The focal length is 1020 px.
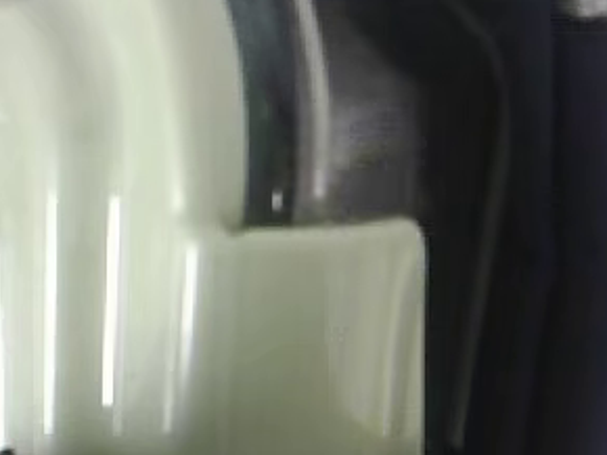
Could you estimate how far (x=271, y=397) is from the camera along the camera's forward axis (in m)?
0.09

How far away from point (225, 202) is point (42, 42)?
0.078 ft

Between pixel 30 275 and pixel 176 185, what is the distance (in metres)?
0.02

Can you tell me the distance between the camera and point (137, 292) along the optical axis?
8.8 centimetres

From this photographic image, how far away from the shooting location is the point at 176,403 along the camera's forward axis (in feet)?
0.28

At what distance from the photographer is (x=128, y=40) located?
3.38 inches

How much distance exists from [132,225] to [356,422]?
0.03 metres

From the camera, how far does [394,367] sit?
93mm

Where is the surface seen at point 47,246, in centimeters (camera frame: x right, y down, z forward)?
(-2.4, 0.2, 9.3)

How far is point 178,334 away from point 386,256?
0.02 metres

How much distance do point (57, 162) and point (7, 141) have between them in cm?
1.1

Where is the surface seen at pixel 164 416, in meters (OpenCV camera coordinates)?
(-0.012, 0.016, 0.088)

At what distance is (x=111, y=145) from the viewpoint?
0.09m

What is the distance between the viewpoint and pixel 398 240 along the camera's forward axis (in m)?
0.09

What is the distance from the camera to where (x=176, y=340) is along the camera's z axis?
8.5cm

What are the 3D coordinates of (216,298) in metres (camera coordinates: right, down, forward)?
(-0.007, 0.006, 0.084)

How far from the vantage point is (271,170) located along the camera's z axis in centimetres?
8.6
